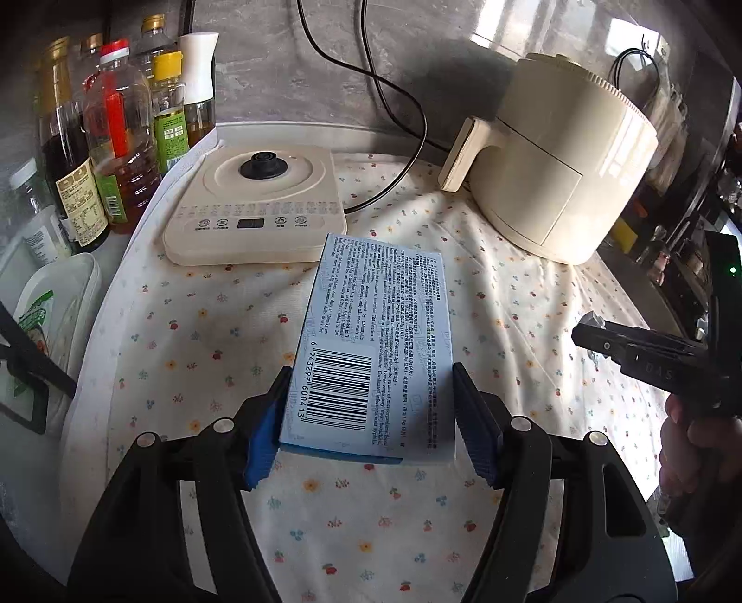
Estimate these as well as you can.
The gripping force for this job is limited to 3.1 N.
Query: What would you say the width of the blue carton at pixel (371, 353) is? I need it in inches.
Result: 2.5 inches
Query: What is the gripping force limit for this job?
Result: The gripping force limit is 3.1 N.
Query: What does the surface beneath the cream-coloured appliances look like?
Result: It is a counter or table covered with a white cloth with a small, colourful floral pattern.
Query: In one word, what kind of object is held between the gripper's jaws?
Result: Box
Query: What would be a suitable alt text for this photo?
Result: A black gripper holds up a light blue printed box with a barcode in a kitchen.
